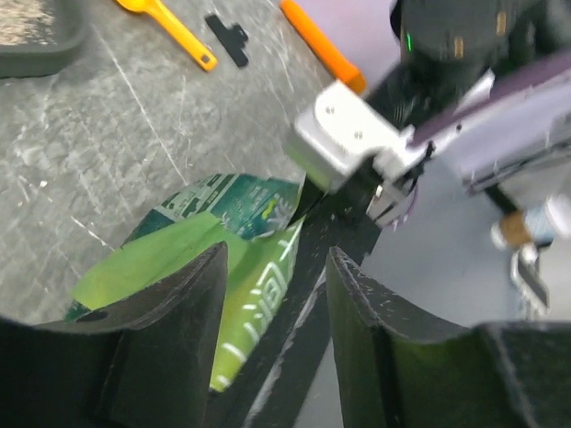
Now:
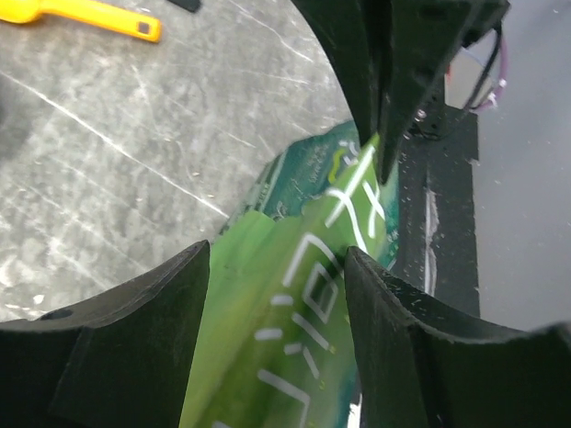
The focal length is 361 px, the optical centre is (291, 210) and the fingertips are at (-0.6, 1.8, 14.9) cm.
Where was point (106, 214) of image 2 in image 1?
[118, 156]
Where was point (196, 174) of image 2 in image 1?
[190, 165]
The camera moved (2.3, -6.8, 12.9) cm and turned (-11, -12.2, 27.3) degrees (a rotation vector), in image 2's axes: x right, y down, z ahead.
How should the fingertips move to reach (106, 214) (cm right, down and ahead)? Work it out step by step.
Same point in image 1: (118, 156)
Lens distortion: small
With the camera's turn undone = (118, 156) rotated by (11, 12.2, -27.3) degrees = (179, 157)
Disparity in x = 179 - 106 = 73 px
Pixels from centre = 179 - 291 = -112 px
Depth = (focal length × move right - pixels from centre × move ahead) / disparity = (361 × 2.3 - (-112) × 12.9) / 73 = (830.3 - (-1444.8)) / 73 = 2275.1 / 73 = 31.2 cm
Right of the camera ≈ -16.2 cm
Down from the camera ≈ 0.3 cm
Offset = (right, down, depth) - fingertips = (-16.2, 0.3, 31.2) - (-0.6, 1.8, 14.9) = (-15.6, -1.5, 16.3) cm
Would the fingertips close on that exact spot? no
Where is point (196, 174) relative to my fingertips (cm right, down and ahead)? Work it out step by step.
Same point in image 1: (190, 165)
Lens distortion: small
With the camera's turn undone = (190, 165) rotated by (11, 12.2, -27.3) degrees = (240, 132)
Disparity in x = 240 - 196 = 44 px
Pixels from centre = 240 - 291 = -51 px
Depth = (focal length × move right - pixels from centre × move ahead) / disparity = (361 × 2.3 - (-51) × 12.9) / 44 = (830.3 - (-657.9)) / 44 = 1488.2 / 44 = 33.8 cm
Right of the camera = (x - centre x) × depth / focal length = (196 - 291) × 33.8 / 361 = -8.9 cm
Down from the camera = (y - centre y) × depth / focal length = (174 - 210) × 33.8 / 361 = -3.4 cm
Offset = (right, down, depth) - fingertips = (-8.9, -3.4, 33.8) - (-0.6, 1.8, 14.9) = (-8.3, -5.2, 18.9) cm
Would the fingertips close on that exact spot? no
